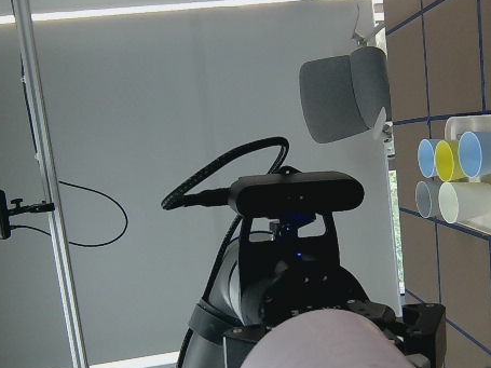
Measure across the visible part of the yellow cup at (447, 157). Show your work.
Physical size: about 7.5 cm
Opposite edges: (443, 140), (452, 180)
Size in pixels = sqrt((452 - 443)^2 + (180 - 140)^2) = 41 px
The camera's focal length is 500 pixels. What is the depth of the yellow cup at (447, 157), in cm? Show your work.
Distance = focal length * physical size / size in pixels = 500 * 7.5 / 41 = 91.5 cm
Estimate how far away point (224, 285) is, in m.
0.40
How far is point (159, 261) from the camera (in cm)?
217.0
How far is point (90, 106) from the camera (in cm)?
205.1
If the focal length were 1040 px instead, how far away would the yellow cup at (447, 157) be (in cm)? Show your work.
Distance = focal length * physical size / size in pixels = 1040 * 7.5 / 41 = 190.2 cm
